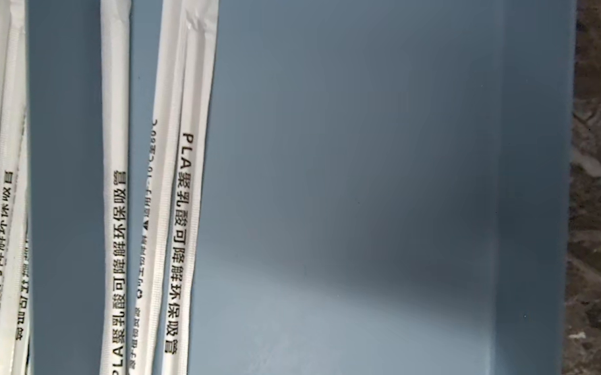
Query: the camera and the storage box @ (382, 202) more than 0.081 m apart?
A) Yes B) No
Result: A)
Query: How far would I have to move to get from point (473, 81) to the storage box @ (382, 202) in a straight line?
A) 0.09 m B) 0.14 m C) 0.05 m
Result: C)
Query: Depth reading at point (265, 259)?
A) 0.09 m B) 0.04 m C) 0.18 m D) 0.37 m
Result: C)
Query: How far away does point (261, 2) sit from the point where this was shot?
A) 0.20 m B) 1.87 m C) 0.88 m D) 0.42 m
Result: A)
